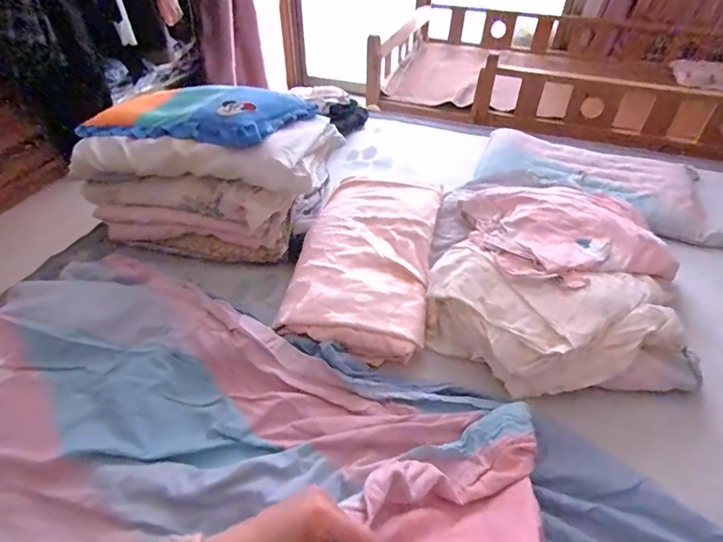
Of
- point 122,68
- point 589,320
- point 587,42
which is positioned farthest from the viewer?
point 587,42

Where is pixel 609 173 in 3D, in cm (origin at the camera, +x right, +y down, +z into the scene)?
(71.3, -28.0, 124.8)

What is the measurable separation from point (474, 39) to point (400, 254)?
2.056 metres

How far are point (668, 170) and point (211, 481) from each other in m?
1.370

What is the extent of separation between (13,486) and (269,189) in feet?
2.062

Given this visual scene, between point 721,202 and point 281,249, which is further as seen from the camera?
point 721,202

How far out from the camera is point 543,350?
0.723 meters

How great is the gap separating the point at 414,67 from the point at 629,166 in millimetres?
1258

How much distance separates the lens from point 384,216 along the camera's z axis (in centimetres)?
102.4

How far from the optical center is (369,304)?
0.842 meters

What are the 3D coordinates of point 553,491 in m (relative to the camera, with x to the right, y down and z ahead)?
(0.276, 0.316, 0.624)

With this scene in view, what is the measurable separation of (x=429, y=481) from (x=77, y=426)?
21.68 inches

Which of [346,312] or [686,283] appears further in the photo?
[686,283]

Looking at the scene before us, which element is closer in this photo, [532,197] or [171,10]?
[532,197]

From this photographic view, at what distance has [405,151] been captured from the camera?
1.474m

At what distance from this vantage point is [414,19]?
94.08 inches

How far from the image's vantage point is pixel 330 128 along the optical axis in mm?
1093

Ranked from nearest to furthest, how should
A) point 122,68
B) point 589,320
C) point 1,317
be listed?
1. point 589,320
2. point 1,317
3. point 122,68

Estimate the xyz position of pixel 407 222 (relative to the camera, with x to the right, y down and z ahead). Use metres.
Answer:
(0.106, -0.112, 1.004)

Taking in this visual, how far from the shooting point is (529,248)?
0.866 m

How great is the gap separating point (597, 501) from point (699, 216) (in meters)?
0.865

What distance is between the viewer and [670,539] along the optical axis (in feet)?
1.867
